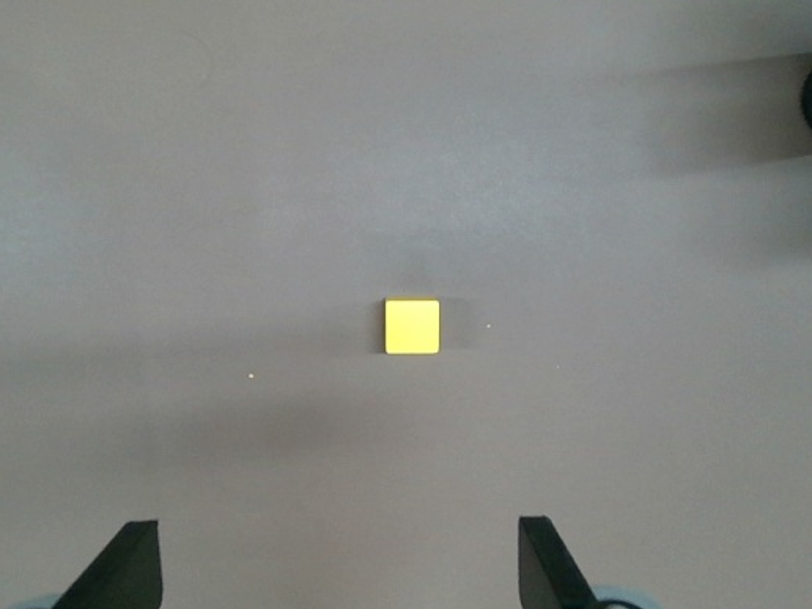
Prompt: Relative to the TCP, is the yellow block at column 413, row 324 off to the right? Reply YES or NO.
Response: YES

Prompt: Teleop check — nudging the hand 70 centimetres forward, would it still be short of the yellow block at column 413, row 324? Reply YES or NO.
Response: NO

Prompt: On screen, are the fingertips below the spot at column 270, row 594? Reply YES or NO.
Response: NO

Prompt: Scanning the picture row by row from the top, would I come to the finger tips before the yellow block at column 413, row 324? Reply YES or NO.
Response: NO

